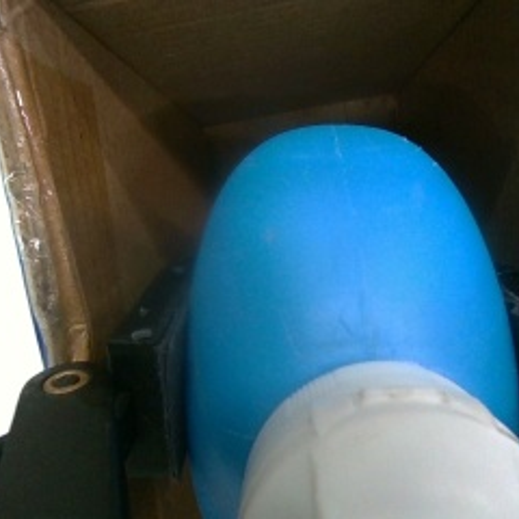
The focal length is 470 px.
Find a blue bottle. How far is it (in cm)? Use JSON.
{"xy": [344, 275], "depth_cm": 7.2}
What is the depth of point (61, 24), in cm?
8.4
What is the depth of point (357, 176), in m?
0.078
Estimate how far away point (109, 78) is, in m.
0.105
